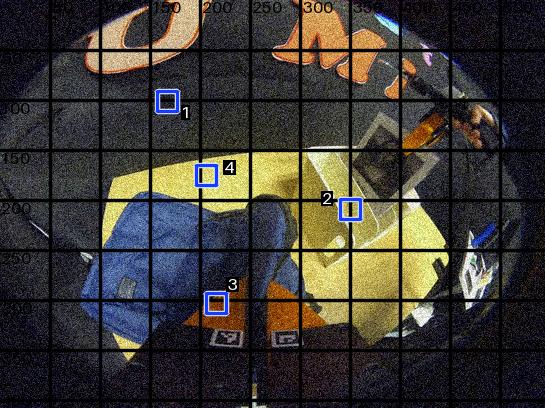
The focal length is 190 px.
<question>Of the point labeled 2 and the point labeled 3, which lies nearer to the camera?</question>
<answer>the point labeled 3</answer>
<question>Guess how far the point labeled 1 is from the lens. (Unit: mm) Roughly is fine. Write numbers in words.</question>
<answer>three hundred twelve millimetres</answer>
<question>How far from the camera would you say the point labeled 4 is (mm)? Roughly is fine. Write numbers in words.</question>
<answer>five hundred twenty-nine millimetres</answer>
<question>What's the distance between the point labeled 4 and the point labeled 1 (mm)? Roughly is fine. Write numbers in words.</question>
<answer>two hundred eighty-seven millimetres</answer>
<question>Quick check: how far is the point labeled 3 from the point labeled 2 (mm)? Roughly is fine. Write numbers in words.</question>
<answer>three hundred eighty-three millimetres</answer>
